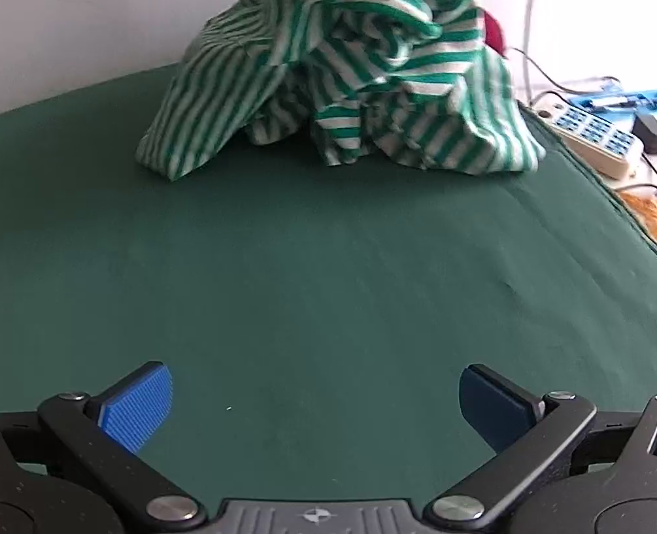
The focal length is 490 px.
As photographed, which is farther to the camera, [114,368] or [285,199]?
[285,199]

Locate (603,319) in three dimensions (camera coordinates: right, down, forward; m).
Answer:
(0.160, 0.031, 0.250)

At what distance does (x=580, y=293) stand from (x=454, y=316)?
83 mm

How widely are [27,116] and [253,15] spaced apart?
0.994 feet

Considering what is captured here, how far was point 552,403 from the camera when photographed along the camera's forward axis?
9.0 centimetres

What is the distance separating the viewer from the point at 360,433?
217 millimetres

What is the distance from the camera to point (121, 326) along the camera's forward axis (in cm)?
26.2

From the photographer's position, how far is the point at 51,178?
0.366 m

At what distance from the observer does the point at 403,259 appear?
0.941 feet

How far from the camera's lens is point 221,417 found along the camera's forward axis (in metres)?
0.224

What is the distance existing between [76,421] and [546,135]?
15.99 inches

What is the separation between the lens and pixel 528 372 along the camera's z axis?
23.3cm

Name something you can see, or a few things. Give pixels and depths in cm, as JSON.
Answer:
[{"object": "crumpled green-striped garment", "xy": [350, 65], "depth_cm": 31.7}]

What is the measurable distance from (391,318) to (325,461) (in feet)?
0.285

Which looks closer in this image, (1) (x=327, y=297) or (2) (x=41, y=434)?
(2) (x=41, y=434)

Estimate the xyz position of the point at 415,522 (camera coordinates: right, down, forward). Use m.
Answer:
(0.011, 0.033, 0.056)

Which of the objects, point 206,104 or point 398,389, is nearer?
point 398,389

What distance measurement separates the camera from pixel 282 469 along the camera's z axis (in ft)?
0.677
